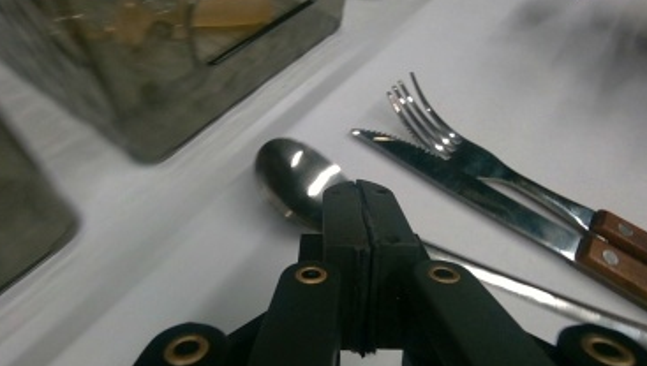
### Checking: how far is the spoon at [298, 175] from my camera right now? (Unit: cm)
14.7

### which one closer to camera, point [394, 199] or point [441, 141]?
point [394, 199]

### Estimate the distance between the camera and point [171, 280]. (Unit: cm)
13.7

### Estimate the camera's range to point [0, 32]. (Unit: cm)
15.7

### I'd like the distance from the camera to the knife at [476, 192]. (Unit: cm)
16.9

### Say the depth of point [337, 175]. (Unit: cm)
15.2

### Which is further off, point [519, 231] or point [18, 333]?
point [519, 231]

